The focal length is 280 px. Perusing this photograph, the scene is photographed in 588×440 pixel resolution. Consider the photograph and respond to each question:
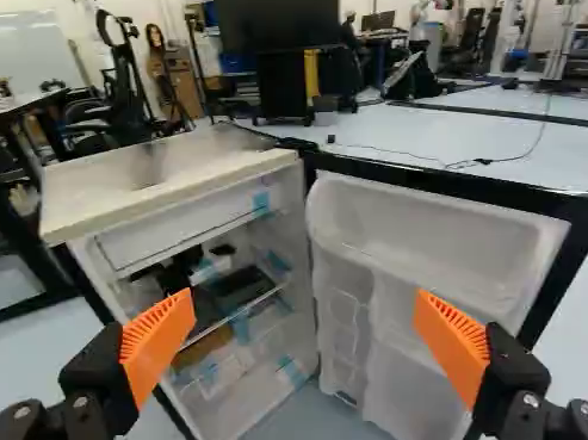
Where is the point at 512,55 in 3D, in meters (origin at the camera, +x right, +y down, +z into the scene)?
(4.895, -3.686, 6.245)

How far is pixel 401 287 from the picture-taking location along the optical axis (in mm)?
527

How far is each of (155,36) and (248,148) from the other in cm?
416.4

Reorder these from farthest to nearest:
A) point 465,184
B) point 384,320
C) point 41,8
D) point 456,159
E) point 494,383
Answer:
point 41,8
point 456,159
point 384,320
point 465,184
point 494,383

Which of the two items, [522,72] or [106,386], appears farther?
[522,72]

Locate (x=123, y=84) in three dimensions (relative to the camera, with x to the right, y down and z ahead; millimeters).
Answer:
(-963, -765, 1681)

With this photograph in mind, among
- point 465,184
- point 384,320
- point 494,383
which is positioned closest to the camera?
point 494,383

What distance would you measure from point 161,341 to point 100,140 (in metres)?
1.853

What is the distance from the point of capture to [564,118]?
3.384 m

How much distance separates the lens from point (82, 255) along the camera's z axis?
0.404 m

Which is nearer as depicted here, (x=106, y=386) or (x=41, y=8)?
(x=106, y=386)

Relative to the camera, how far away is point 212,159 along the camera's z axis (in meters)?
0.589

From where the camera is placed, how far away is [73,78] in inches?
154.70

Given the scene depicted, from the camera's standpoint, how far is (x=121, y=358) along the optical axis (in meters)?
0.120

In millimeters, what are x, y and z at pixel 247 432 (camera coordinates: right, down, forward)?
(-132, 605, 780)

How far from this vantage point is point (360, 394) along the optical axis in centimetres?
76.3

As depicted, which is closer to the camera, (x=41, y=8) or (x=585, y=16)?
(x=41, y=8)

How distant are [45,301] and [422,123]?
13.549ft

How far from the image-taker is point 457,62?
693.0 cm

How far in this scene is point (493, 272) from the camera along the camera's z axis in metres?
0.432

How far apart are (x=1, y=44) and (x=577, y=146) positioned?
641.1 centimetres

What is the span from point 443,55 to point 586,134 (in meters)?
5.297

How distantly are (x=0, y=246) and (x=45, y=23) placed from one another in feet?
12.592
